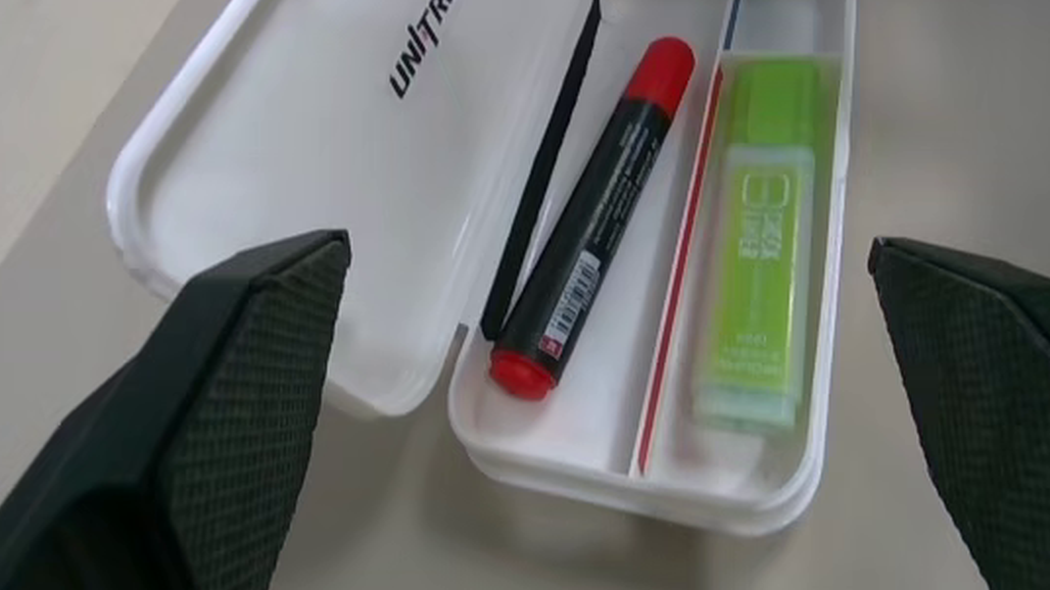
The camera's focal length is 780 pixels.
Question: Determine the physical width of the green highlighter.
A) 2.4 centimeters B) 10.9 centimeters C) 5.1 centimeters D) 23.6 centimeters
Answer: A) 2.4 centimeters

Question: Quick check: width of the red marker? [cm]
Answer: 1.7 centimeters.

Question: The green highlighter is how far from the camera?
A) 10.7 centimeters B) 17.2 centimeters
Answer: B) 17.2 centimeters

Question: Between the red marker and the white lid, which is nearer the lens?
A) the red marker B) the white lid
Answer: B) the white lid

